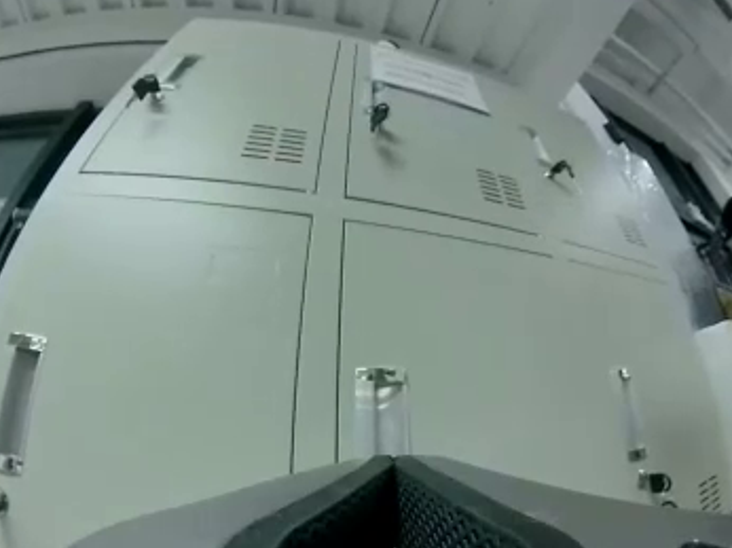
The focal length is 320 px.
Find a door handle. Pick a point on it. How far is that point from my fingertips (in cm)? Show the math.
Where the fingertips would meet: pixel (406, 448), depth ≈ 11.0 cm
Door handle: pixel (379, 390), depth ≈ 24.3 cm
Forward = object depth − fingertip depth = 24.3 − 11.0 = 13.3 cm
Right of the fingertips ≈ -1.1 cm
Down from the fingertips ≈ 1.6 cm
Distance = √(forward² + right² + down²) = √(13.3² + (-1.1)² + 1.6²) = 13.4 cm
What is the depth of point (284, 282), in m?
0.26
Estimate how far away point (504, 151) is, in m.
0.46
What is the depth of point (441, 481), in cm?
8.8
